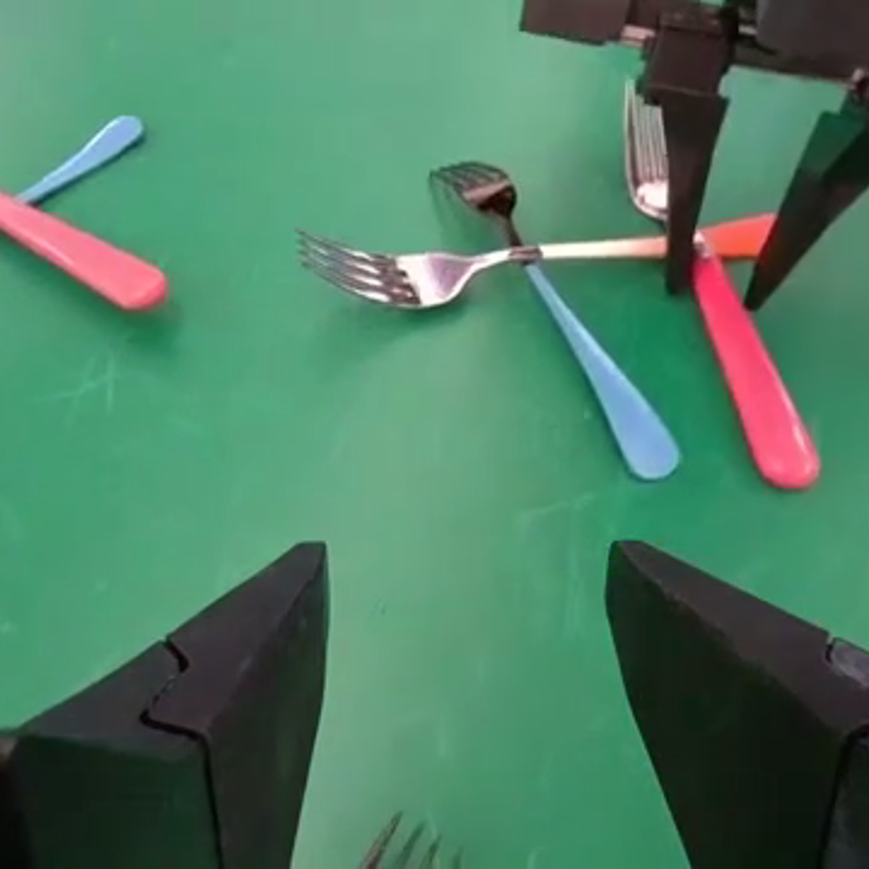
The along-axis distance from the fingertips to the handle at (785, 455) works out to 14cm.
The lateral offset of the handle at (785, 455) from the gripper fingertips is 11cm to the right.
